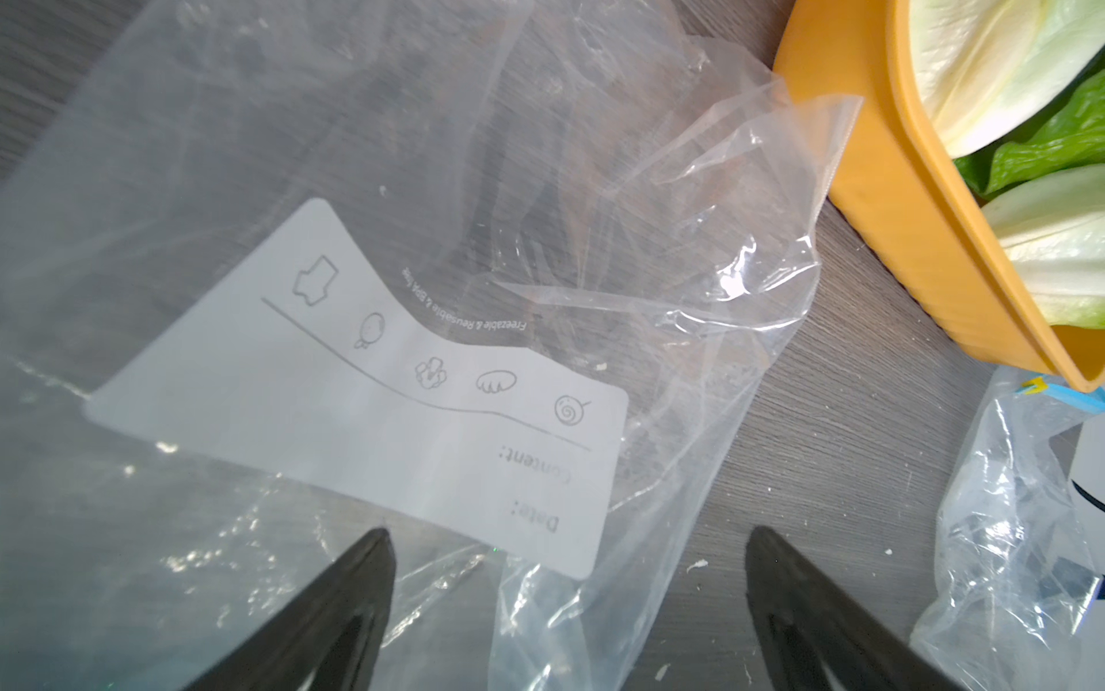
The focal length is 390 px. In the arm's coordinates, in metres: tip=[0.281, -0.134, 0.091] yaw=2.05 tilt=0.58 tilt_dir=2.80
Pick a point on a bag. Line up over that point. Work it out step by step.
Bag: at (358, 359)
Going straight down, the gripper lands at: (485, 444)
Error right in the image ≈ -0.047 m
Error up in the image ≈ 0.038 m
Image right, in the arm's axes = (cos(yaw), sin(yaw)) = (cos(2.05), sin(2.05)) = (-0.461, 0.887)
Image up, in the arm's axes = (-sin(yaw), cos(yaw)) = (-0.887, -0.461)
Move = error right × image right + error up × image up = -0.047 × (-0.461, 0.887) + 0.038 × (-0.887, -0.461) = (-0.012, -0.059) m
New position = tip + move = (0.281, -0.134) + (-0.012, -0.059) = (0.269, -0.193) m
Length of the move = √((-0.012)² + (-0.059)²) = 0.060 m
Lined up before moving (within 0.02 m)? 0.060 ≥ 0.02, so no
